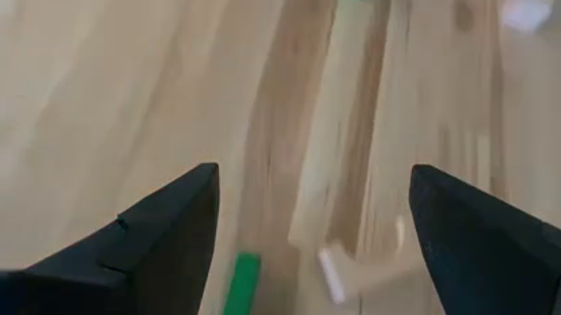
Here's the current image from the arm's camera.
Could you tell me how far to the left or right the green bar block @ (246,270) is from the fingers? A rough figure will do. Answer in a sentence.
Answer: The off-center distance of the green bar block @ (246,270) from the gripper centerline is 3 cm to the left.
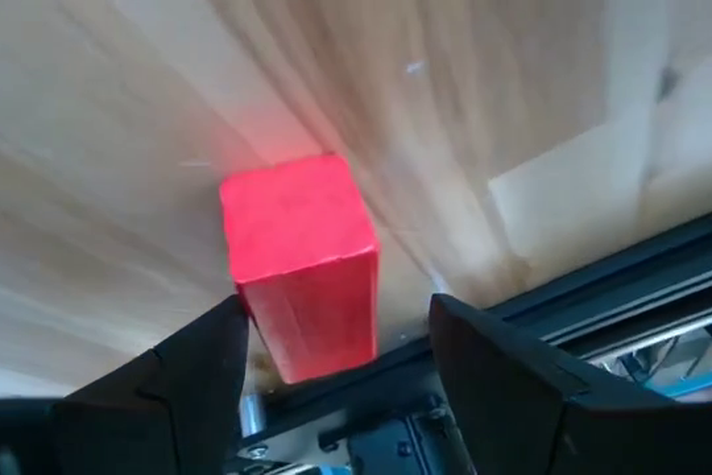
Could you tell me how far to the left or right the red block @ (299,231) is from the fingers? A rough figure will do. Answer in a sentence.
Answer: The off-center distance of the red block @ (299,231) from the gripper centerline is 1 cm to the left.
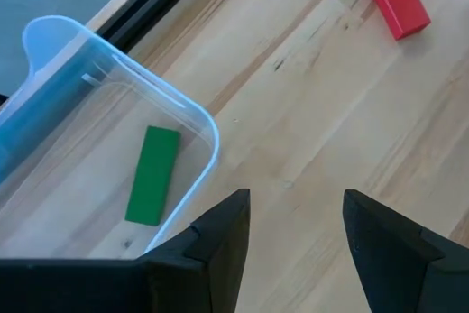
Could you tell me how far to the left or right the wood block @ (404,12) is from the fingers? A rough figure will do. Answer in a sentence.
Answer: The off-center distance of the wood block @ (404,12) from the gripper centerline is 11 cm to the right.
